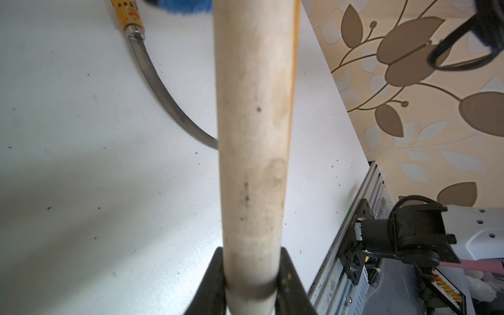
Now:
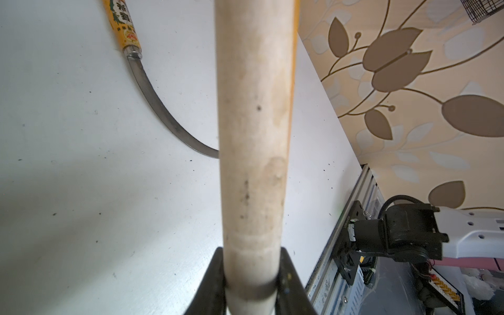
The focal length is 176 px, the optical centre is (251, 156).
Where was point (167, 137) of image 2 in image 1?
[171, 127]
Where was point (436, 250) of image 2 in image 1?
[447, 252]
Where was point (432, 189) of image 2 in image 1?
[442, 189]
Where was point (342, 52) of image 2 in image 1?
[355, 43]
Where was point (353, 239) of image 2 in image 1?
[360, 239]
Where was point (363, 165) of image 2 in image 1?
[371, 162]
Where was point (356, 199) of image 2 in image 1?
[363, 197]
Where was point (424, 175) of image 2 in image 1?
[434, 174]
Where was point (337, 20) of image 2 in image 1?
[352, 7]
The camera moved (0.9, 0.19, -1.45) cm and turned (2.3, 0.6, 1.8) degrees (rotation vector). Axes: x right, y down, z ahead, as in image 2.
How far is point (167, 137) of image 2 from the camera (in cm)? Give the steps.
Same point in image 1: (171, 127)
Lens distortion: small
With the camera's turn undone = (171, 127) rotated by (-2.3, -0.6, -1.8) degrees = (168, 137)
Shift in x = 168 - 167 = 1 px, too small to triangulate
Depth ≈ 20.6 cm
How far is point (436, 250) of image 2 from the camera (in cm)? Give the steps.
Same point in image 1: (447, 252)
Lens distortion: small, but non-square pixels can throw off triangulation
Depth ≈ 27.9 cm
